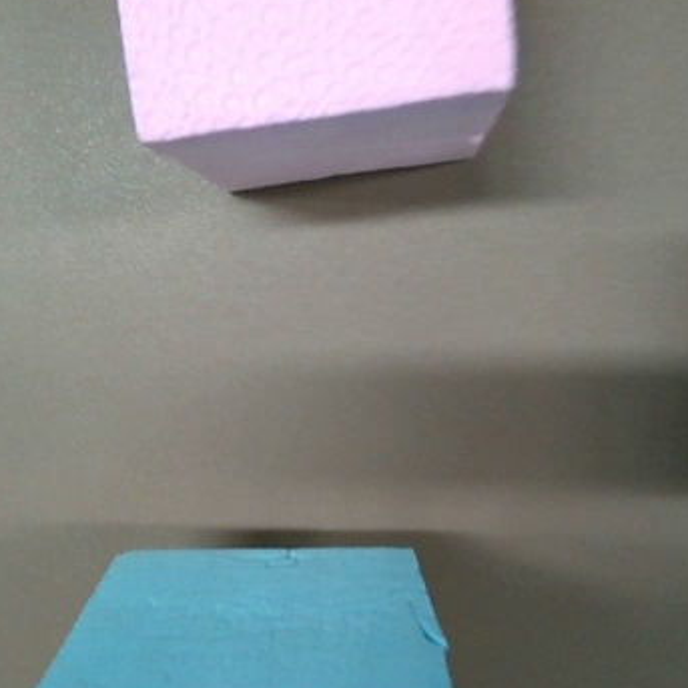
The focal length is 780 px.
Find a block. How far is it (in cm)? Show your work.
Pixel: (287, 61)
Endpoints: (127, 65), (514, 65)
Apparent size = 514 − 127 = 387 px
True size ≈ 6.3 cm
Distance from the camera = focal length × true size / apparent size = 780 × 6.3 / 387 = 12.7 cm
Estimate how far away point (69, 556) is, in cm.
21.8
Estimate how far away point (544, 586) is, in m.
0.20
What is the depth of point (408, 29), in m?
0.12
